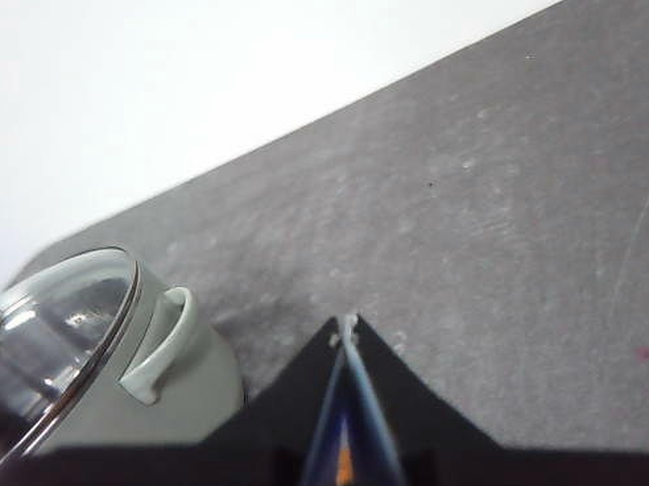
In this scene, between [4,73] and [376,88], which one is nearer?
[376,88]

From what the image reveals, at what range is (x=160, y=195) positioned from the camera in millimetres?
973

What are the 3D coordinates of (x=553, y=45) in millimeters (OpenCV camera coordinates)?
(242, -210, 616)

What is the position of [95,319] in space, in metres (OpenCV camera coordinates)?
(-0.180, 0.060, 0.481)

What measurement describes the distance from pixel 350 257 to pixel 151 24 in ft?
1.557

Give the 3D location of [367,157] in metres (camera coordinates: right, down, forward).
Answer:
(0.048, -0.096, 0.661)

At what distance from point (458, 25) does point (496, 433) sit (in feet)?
1.832

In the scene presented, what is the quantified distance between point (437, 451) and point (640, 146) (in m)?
0.435

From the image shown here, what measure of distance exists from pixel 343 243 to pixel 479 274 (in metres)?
0.164

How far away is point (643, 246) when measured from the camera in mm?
361

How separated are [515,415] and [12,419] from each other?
35.6cm

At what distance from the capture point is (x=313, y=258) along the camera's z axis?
0.568 m

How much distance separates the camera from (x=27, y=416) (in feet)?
1.500

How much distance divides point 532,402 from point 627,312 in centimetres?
7.5

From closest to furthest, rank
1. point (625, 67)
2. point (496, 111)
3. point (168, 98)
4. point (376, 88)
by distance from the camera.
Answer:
point (625, 67) < point (496, 111) < point (376, 88) < point (168, 98)

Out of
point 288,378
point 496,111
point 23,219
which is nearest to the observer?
point 288,378

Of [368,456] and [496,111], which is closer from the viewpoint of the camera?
[368,456]

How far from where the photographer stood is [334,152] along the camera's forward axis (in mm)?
725

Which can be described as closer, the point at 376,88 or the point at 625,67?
the point at 625,67

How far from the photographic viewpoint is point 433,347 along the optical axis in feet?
1.308

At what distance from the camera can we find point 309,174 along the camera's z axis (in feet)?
2.343

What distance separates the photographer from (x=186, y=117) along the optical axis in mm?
882

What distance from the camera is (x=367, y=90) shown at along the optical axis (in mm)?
810
